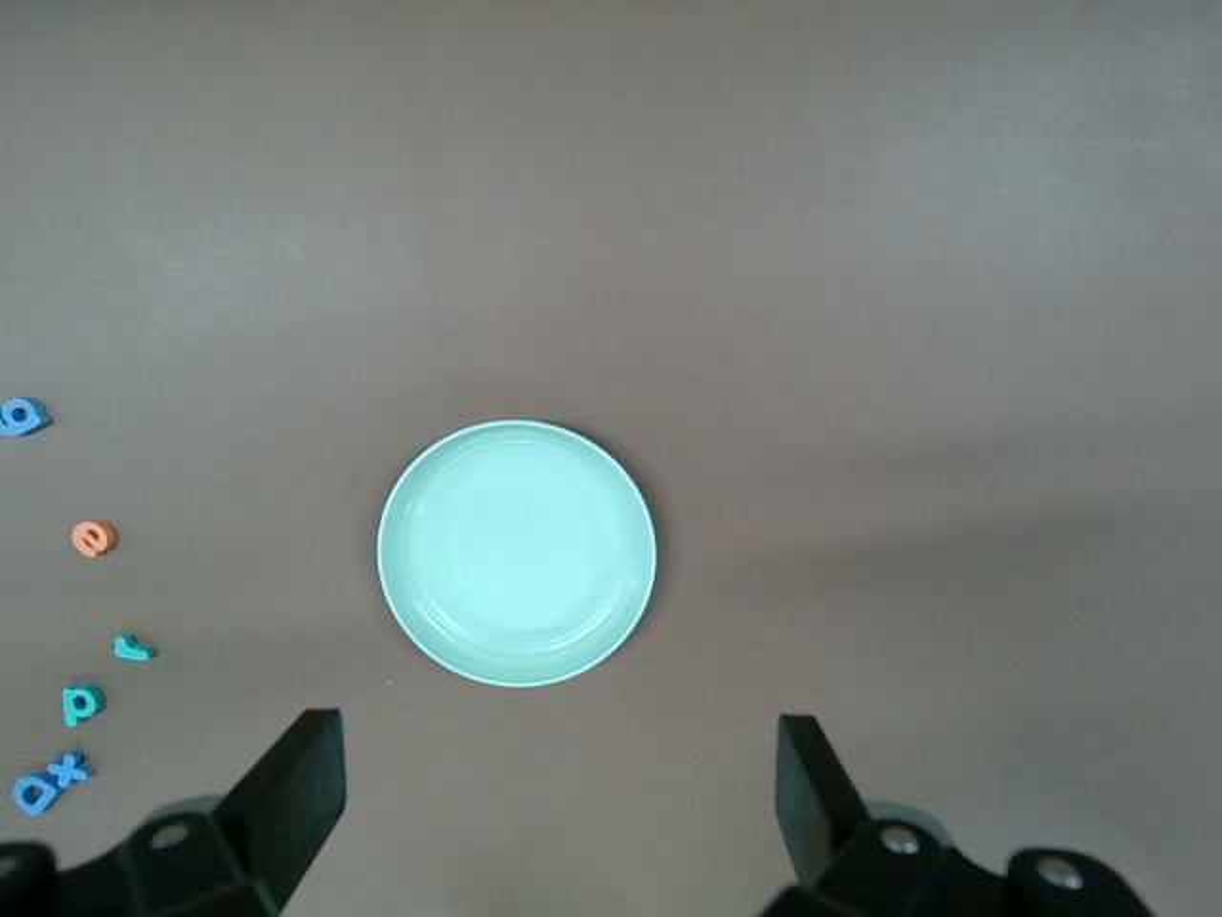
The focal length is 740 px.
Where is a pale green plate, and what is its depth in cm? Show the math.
Pixel: (516, 535)
Edges: (379, 554), (655, 554)
Size in pixels = 655 - 379 = 276 px
Physical size ≈ 19.8 cm
Distance from the camera = focal length * physical size / size in pixels = 740 * 19.8 / 276 = 53.1 cm
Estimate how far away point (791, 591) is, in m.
0.557
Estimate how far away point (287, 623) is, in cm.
56.3
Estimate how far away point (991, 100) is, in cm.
49.5
